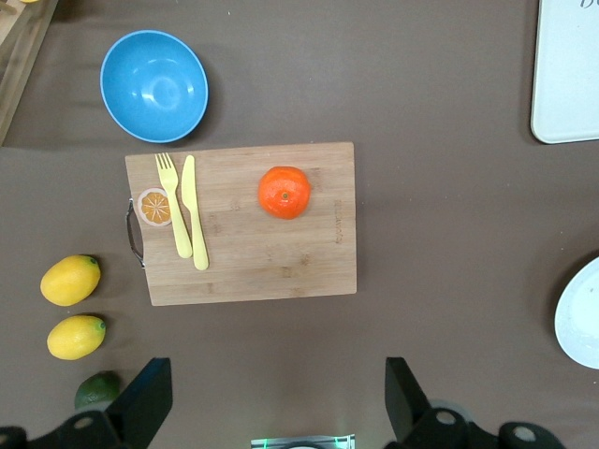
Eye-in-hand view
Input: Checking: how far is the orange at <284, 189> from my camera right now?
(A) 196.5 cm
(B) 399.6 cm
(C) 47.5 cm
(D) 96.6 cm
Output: C
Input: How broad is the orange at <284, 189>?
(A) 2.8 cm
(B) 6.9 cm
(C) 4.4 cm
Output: B
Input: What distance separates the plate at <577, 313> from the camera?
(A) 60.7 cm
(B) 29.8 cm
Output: A
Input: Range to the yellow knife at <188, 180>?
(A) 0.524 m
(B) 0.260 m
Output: A
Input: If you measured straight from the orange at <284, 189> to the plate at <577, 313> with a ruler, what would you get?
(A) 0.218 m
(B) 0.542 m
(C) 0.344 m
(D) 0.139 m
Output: B
